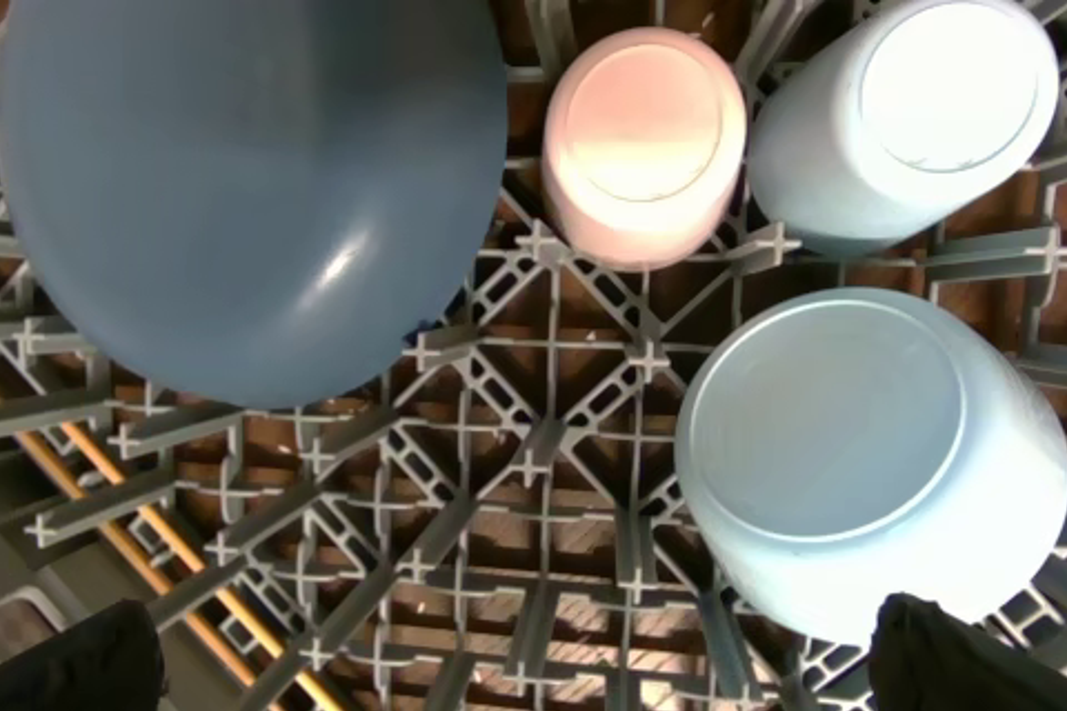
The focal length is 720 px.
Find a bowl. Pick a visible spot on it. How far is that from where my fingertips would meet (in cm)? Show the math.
Where the fingertips would meet: at (499, 661), depth ~ 9.5 cm
Bowl: at (874, 454), depth ~ 20.3 cm
Forward = object depth - fingertip depth = 20.3 - 9.5 = 10.8 cm
Right of the fingertips ~ 10.6 cm
Down from the fingertips ~ -1.8 cm
Straight-line distance = sqrt(forward**2 + right**2 + down**2) = sqrt(10.8**2 + 10.6**2 + (-1.8)**2) = 15.2 cm
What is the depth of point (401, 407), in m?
0.333
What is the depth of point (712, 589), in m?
0.314
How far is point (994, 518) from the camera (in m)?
0.189
